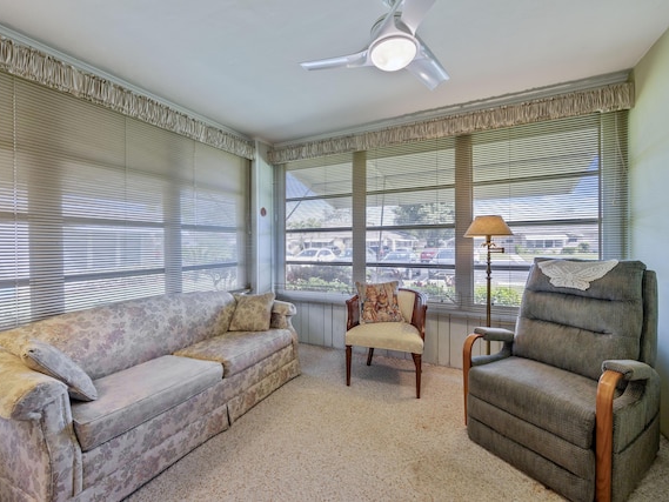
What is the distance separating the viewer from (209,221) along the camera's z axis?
3301 millimetres

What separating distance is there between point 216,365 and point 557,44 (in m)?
3.13

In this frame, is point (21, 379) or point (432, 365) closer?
point (21, 379)

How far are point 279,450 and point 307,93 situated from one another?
8.92 ft

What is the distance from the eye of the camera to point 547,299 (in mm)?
2057

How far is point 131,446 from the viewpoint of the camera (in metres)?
1.55

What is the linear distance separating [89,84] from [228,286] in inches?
83.9

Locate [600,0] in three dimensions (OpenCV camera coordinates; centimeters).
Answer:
(145, -136, 163)

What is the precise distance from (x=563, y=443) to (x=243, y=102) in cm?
333

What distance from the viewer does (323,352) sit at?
3.51 m

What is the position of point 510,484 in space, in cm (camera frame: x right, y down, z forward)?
(91, 120, 155)

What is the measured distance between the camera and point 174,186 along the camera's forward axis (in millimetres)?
2941

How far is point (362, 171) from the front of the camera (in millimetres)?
3514

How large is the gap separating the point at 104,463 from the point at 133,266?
1.57 meters

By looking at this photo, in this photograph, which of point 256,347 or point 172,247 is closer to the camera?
point 256,347

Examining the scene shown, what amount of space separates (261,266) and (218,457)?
228 centimetres

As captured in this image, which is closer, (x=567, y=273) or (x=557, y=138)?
(x=567, y=273)

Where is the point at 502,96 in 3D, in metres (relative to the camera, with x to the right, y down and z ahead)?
(1.52, -1.39, 2.73)

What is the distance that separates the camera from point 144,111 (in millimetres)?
2577

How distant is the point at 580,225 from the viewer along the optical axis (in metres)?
2.59

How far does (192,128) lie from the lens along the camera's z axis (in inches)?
118

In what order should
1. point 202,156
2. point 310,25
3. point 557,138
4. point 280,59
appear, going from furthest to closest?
point 202,156
point 557,138
point 280,59
point 310,25

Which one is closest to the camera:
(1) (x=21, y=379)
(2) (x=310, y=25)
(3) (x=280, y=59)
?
(1) (x=21, y=379)
